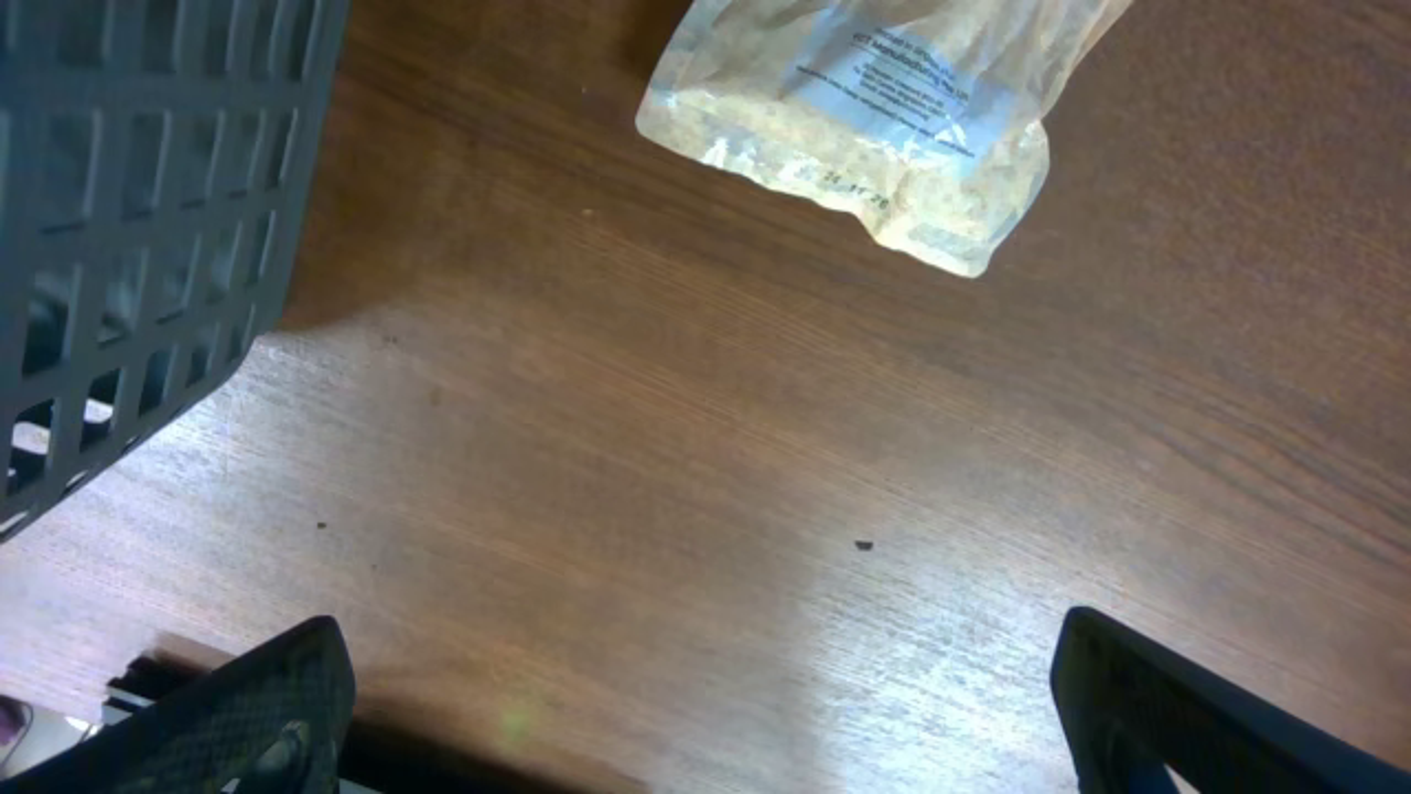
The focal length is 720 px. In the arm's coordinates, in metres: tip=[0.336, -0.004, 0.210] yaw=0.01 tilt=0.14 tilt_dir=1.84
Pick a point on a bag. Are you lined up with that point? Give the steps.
Bag: at (869, 102)
Going straight down, the gripper lands at: (727, 315)
Error right in the image ≈ 0.046 m
Error up in the image ≈ 0.082 m
Image right, in the arm's axes = (cos(yaw), sin(yaw)) = (cos(0.01), sin(0.01)) = (1.000, 0.010)
Image up, in the arm's axes = (-sin(yaw), cos(yaw)) = (-0.010, 1.000)
Move = error right · image right + error up · image up = 0.046 · (1.000, 0.010) + 0.082 · (-0.010, 1.000) = (0.045, 0.082) m
Target = tip + move = (0.336, -0.004) + (0.045, 0.082) = (0.381, 0.078) m
Length of the move = √(0.045² + 0.082²) = 0.094 m
Lined up (within 0.02 m)? 0.094 ≥ 0.02, so no
